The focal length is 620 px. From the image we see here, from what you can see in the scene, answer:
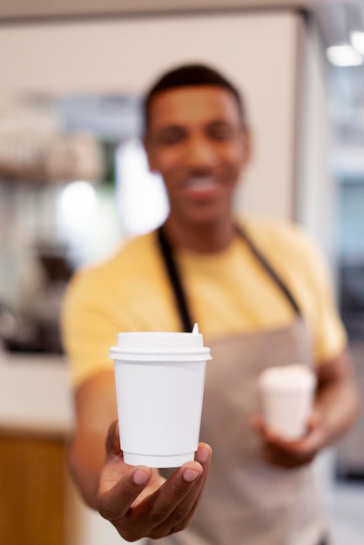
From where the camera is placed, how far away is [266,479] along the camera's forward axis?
56 centimetres

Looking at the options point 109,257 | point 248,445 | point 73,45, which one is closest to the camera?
point 248,445

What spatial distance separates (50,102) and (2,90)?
131 millimetres

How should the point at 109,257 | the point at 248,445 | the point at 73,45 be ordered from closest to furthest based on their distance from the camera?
the point at 248,445, the point at 73,45, the point at 109,257

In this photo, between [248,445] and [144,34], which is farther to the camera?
[144,34]

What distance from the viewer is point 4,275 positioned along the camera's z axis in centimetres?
85

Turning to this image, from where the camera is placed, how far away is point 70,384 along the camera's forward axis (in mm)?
872

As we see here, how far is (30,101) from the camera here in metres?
0.81

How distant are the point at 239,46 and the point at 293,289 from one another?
322mm

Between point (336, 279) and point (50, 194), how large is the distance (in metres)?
1.58

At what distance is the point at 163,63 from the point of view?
0.71 m

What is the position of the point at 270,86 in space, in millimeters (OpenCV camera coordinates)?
(114, -240, 800)

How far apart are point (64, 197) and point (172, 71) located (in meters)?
0.45

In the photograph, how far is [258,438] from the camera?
1.87 feet

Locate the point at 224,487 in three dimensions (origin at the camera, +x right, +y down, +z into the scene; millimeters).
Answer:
(32, 163, 473)

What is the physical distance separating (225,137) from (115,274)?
158 mm

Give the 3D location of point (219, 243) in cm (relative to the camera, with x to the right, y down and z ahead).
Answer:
(3, -2, 51)

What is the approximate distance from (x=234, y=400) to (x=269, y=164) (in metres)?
0.40

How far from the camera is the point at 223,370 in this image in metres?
0.54

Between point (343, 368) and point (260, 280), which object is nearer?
point (260, 280)

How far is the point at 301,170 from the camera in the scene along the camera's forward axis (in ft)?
2.91

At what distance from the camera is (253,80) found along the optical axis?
0.79 m

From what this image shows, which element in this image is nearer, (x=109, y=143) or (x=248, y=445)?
(x=248, y=445)
